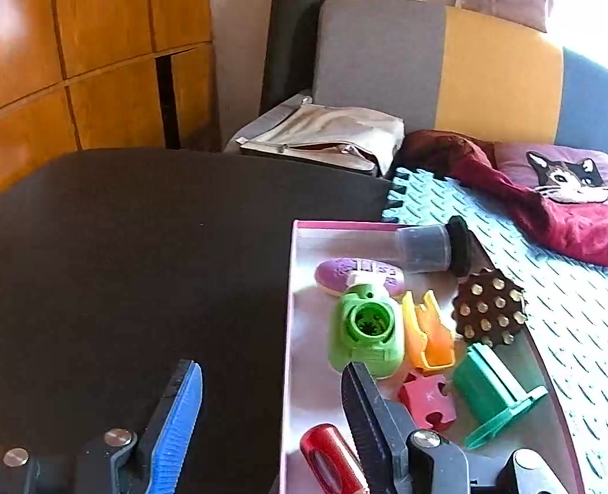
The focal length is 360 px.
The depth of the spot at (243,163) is 57 cm.
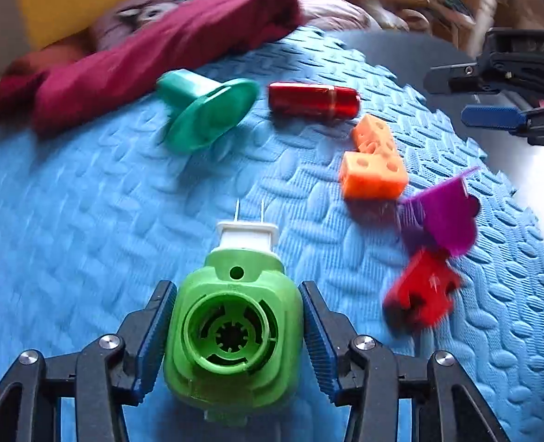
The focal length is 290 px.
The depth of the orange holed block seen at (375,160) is 17 cm.
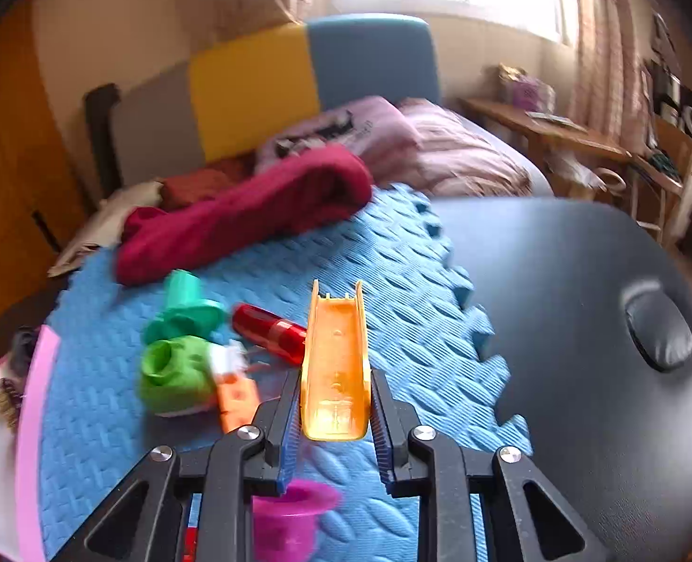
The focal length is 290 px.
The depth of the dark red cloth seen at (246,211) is 26 cm.
